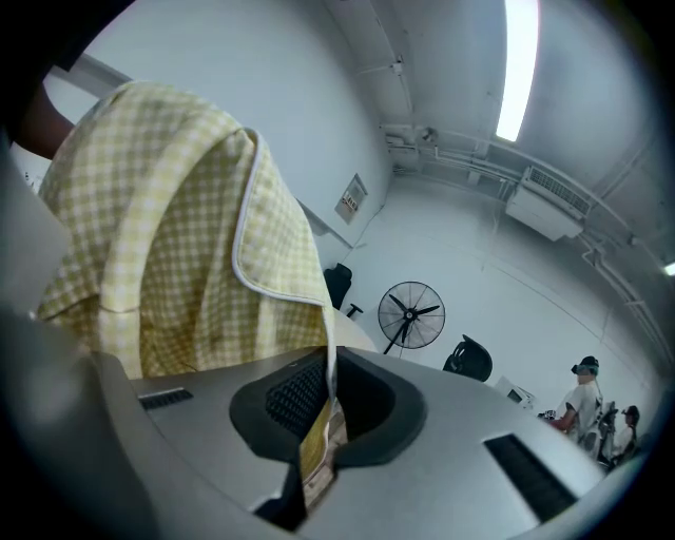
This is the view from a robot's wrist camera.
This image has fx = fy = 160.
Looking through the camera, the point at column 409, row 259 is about 2.17 metres away.
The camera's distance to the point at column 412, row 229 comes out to 2.23 metres.
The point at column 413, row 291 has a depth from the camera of 1.79 metres.
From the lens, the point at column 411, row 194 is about 2.32 metres away.
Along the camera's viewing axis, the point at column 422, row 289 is 1.74 metres out.
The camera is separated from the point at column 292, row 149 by 1.11 metres.
